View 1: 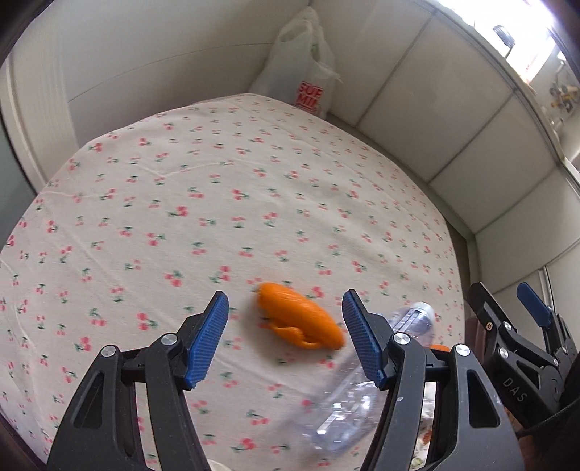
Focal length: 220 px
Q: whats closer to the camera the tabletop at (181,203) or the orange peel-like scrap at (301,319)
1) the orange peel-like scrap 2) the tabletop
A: 1
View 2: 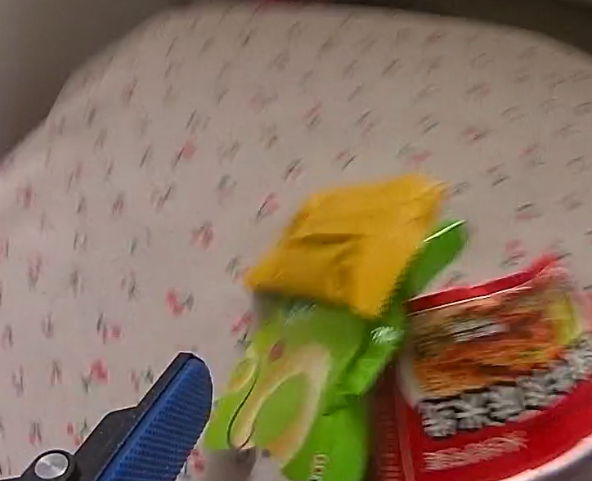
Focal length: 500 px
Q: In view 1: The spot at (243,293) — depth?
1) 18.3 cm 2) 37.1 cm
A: 1
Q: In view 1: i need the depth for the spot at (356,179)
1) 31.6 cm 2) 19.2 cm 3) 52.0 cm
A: 1
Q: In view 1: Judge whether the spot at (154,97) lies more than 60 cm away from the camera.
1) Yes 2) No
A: 2
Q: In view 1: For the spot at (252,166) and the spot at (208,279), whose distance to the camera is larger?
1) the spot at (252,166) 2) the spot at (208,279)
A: 1
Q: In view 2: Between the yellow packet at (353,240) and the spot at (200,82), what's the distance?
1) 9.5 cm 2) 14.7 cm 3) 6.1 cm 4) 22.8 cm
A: 4
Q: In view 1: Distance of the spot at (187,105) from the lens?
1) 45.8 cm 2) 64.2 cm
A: 1
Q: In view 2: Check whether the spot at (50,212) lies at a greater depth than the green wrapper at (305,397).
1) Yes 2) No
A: 1
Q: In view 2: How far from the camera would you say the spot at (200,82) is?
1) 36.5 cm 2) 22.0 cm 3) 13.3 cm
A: 1
